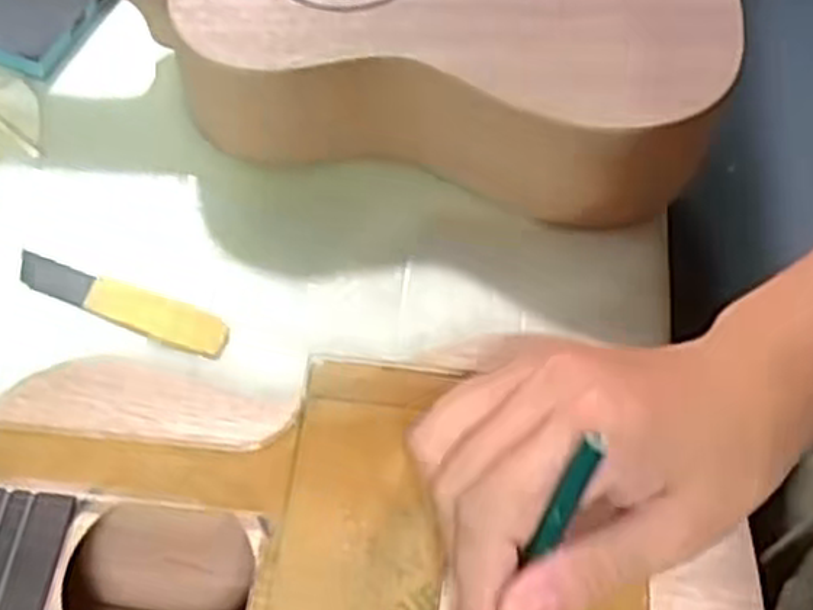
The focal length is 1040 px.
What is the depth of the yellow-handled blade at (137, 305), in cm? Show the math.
Edges: (20, 273), (228, 342)
Real size ≈ 9.7 cm
Size in pixels = √((228 − 20)² + (342 − 273)²) = 219 px
Distance from the camera = focal length × real size / size in pixels = 1040 × 9.7 / 219 = 46.1 cm
